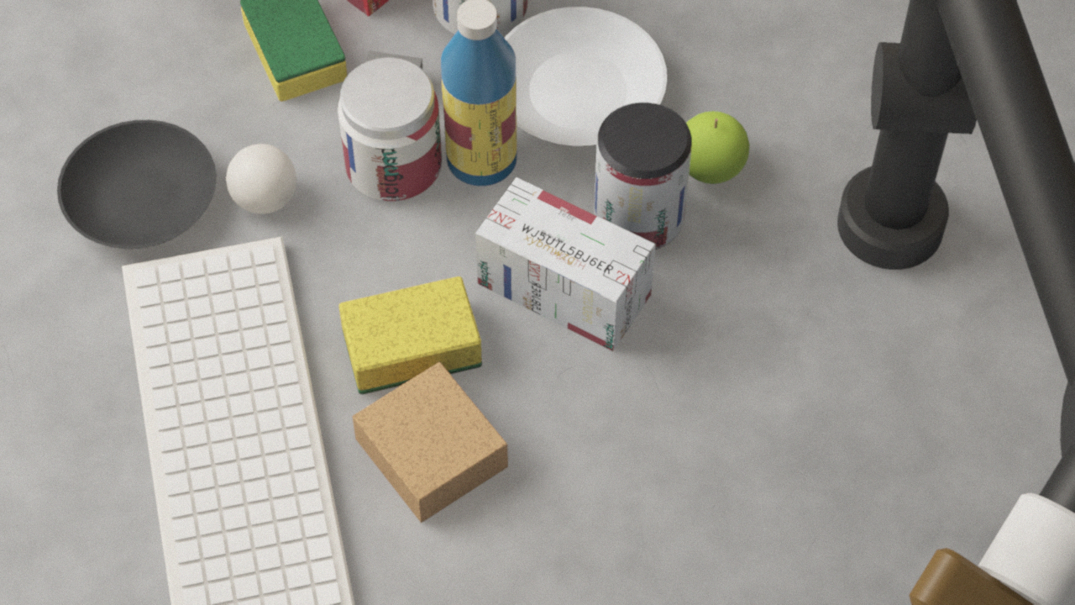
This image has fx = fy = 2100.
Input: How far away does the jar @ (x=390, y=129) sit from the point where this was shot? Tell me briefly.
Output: Close to 1.66 metres.
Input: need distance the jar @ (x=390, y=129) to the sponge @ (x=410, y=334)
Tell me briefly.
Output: ~0.16 metres
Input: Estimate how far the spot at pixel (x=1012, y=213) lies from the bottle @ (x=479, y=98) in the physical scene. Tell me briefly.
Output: approx 0.45 metres
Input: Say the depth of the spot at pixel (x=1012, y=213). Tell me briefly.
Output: I'd say 1.40 metres.
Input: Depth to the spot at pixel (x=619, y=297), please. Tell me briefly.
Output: Looks like 1.60 metres.
